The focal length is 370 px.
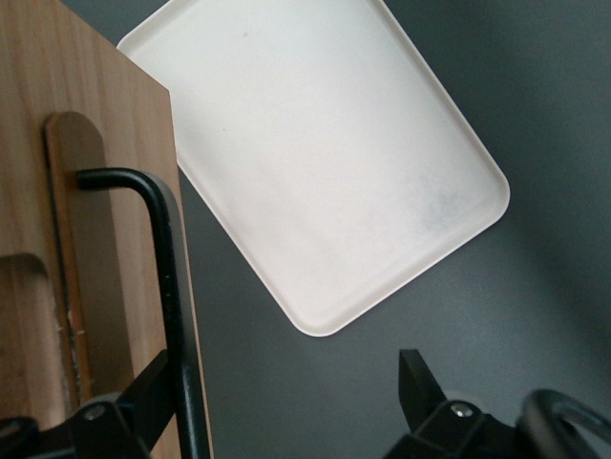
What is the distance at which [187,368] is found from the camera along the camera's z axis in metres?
0.13

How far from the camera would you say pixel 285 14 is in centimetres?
37.9

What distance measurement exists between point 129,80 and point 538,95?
380 millimetres

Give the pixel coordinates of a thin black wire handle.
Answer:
(171, 287)

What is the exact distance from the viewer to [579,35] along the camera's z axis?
367mm

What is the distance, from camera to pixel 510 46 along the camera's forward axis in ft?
1.22

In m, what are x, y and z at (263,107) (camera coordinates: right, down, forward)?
(-0.049, -0.128, 0.387)

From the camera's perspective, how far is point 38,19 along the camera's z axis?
13.7cm

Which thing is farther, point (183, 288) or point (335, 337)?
point (335, 337)

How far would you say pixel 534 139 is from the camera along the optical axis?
377mm

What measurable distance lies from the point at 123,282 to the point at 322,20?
0.34 meters

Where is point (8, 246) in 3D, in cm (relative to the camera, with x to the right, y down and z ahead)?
(-9.3, 0.5, 11.2)

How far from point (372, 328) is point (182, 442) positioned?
30.1 centimetres

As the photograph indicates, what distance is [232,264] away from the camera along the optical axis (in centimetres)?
40.1

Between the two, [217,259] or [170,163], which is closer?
[170,163]

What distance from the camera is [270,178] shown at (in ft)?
1.29

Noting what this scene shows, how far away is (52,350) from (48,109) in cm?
8.6
